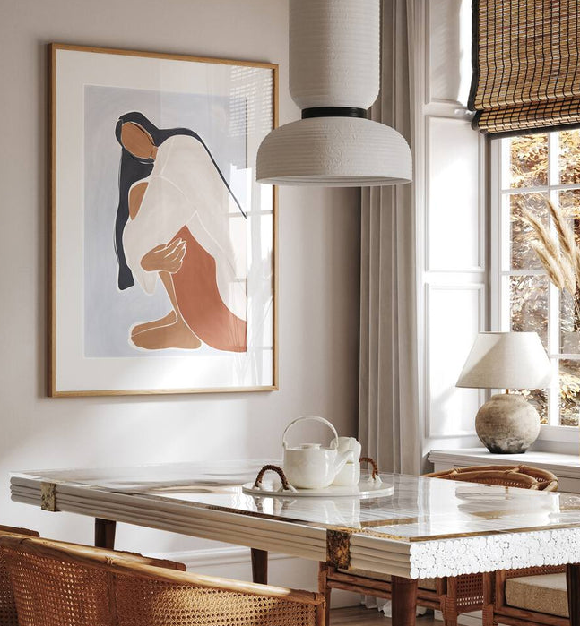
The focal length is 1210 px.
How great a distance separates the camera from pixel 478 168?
548 cm

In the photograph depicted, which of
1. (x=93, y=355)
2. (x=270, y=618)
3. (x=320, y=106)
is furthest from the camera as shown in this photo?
(x=93, y=355)

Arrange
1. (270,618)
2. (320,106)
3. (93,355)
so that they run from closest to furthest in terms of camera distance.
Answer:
1. (270,618)
2. (320,106)
3. (93,355)

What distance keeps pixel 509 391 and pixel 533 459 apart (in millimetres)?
525

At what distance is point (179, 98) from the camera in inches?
201

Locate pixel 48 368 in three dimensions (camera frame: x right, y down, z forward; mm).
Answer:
(-960, 221, 4822)

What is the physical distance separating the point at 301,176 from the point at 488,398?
99.7 inches

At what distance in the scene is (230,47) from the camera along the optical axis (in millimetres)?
5265

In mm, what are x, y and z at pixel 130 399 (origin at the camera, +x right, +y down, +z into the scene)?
(-661, 360, 5014)

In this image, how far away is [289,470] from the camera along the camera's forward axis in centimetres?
314

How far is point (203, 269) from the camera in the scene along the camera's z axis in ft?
16.8

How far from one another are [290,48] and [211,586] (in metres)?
1.46

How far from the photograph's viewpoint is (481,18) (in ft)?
17.4

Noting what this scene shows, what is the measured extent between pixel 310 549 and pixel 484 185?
319 centimetres

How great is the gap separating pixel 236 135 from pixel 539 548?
9.94 feet

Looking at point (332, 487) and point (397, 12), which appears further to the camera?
point (397, 12)

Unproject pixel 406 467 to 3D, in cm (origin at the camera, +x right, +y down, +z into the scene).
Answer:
(51, 67, 526)

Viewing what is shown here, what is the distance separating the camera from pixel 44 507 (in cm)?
353

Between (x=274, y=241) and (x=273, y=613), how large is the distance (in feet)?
9.66

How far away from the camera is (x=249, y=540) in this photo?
9.12 feet

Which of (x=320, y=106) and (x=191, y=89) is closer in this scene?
(x=320, y=106)

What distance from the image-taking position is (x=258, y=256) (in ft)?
17.4

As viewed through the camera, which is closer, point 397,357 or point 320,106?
point 320,106
